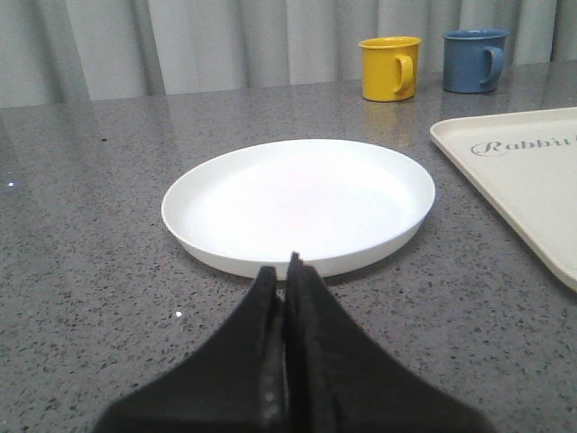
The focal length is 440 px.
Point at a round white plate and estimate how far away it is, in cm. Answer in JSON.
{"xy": [297, 203], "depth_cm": 32.6}
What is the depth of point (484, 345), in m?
0.192
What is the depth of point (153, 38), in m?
0.686
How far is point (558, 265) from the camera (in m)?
0.220
